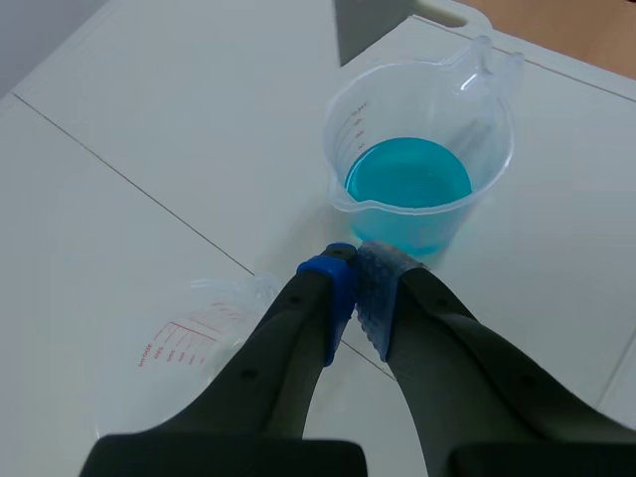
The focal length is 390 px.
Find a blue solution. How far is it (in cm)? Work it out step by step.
Location: (411, 173)
Edge pixels: (349, 172), (466, 172)
Apparent size = 466 - 349 = 117 px
Physical size ≈ 7.4 cm
Depth = focal length × physical size / apparent size = 390 × 7.4 / 117 = 24.7 cm
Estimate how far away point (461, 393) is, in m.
0.075
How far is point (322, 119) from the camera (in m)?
0.308
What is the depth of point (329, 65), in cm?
32.7
